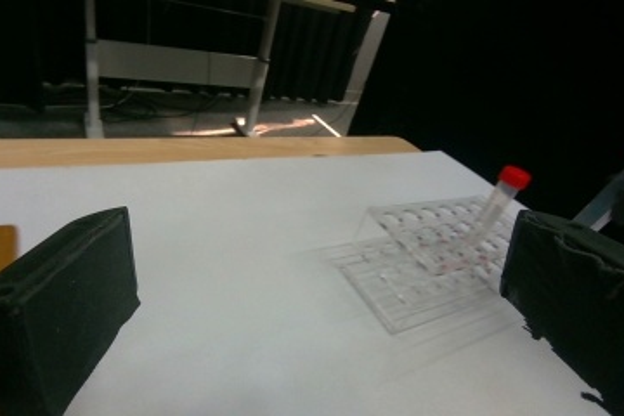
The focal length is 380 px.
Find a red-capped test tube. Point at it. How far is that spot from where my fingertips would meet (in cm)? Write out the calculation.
Where the fingertips would meet: pixel (314, 233), depth: about 11.4 cm
Red-capped test tube: pixel (515, 177), depth: about 31.0 cm
Ahead = object depth - fingertip depth = 31.0 - 11.4 = 19.6 cm
Right of the fingertips: about 18.4 cm
Down from the fingertips: about -3.3 cm
Straight-line distance = sqrt(ahead^2 + right^2 + down^2) = sqrt(19.6^2 + 18.4^2 + (-3.3)^2) = 27.1 cm
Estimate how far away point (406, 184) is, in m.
0.539
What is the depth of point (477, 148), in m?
1.190
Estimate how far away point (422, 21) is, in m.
1.341
